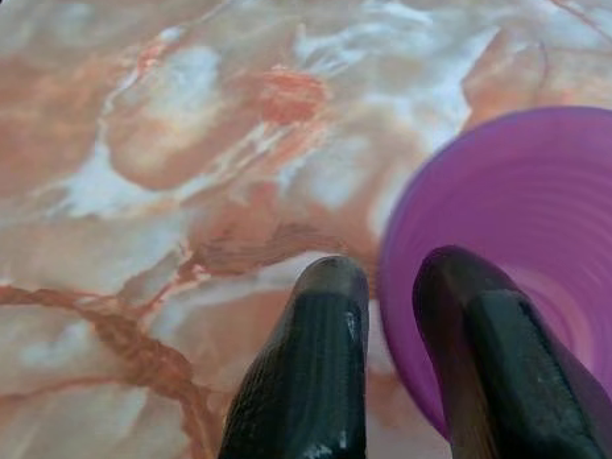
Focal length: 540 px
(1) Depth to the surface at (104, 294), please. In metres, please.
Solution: 0.193
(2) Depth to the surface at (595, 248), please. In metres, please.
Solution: 0.131
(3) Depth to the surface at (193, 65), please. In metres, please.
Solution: 0.266
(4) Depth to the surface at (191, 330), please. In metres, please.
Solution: 0.181
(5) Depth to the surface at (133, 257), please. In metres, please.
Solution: 0.201
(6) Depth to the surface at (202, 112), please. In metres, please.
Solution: 0.245
